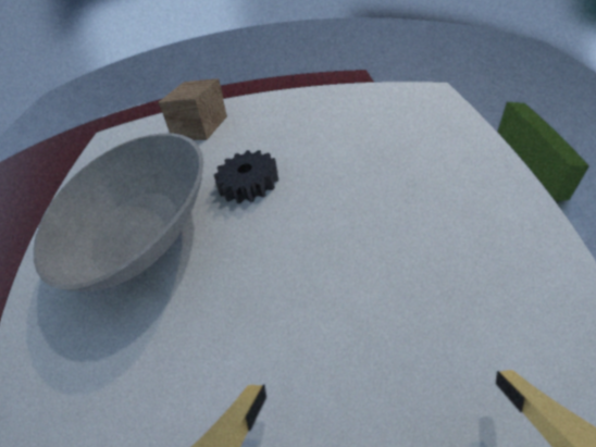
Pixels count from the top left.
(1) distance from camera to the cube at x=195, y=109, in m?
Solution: 0.257m.
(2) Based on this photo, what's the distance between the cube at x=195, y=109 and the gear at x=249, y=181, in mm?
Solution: 107mm.
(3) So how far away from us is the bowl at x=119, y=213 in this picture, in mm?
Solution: 221mm.
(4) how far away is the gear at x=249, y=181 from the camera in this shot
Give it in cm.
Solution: 21.0cm.
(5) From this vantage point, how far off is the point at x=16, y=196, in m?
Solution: 0.293m.
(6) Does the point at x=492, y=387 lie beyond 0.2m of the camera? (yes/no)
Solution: No.
